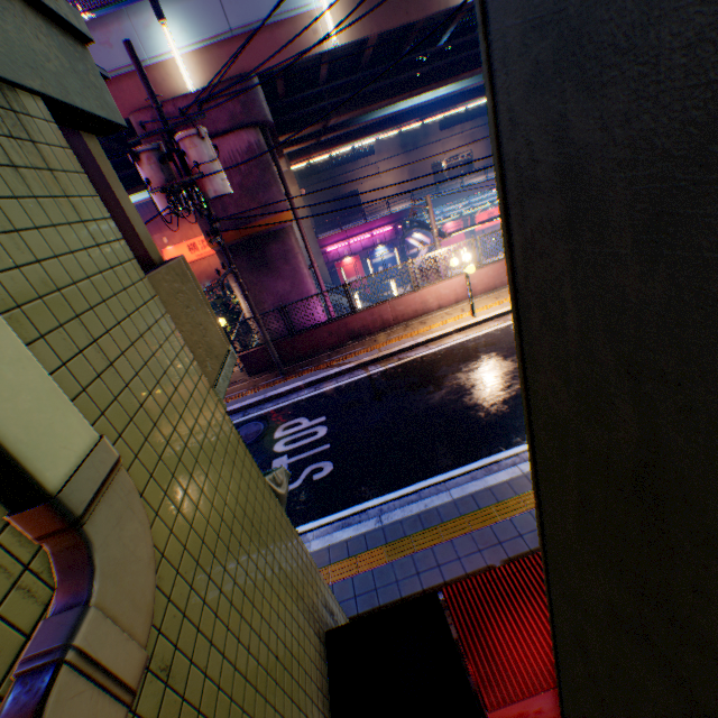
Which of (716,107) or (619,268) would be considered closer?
(716,107)

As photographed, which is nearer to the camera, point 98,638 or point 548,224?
point 548,224

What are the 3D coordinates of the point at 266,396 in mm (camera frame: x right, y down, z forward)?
(-3166, 1286, 12281)

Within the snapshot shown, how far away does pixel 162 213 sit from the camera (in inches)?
361

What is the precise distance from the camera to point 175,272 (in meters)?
3.25

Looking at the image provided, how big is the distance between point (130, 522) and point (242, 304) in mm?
14070

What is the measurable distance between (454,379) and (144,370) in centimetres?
898

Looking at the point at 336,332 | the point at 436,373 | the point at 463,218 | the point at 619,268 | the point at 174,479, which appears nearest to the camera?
the point at 619,268

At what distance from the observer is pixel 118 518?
123 cm

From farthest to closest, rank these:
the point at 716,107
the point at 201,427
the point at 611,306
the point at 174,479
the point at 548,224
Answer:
the point at 201,427 > the point at 174,479 > the point at 548,224 > the point at 611,306 > the point at 716,107

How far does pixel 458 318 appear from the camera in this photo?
13.0 meters

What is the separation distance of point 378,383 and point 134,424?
9548 millimetres

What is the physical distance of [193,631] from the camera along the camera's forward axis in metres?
1.77

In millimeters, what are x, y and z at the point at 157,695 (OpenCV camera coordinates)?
(-809, 1349, 1441)

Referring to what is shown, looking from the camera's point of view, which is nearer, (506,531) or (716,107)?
(716,107)

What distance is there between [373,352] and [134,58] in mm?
10238

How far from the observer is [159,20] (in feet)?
36.3

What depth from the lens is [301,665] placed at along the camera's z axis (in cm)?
282

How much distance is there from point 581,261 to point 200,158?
35.8ft

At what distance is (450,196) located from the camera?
34688mm

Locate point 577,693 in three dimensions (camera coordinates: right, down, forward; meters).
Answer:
(1.24, 1.91, 2.05)

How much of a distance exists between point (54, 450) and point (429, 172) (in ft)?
195

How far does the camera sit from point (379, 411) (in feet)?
32.7
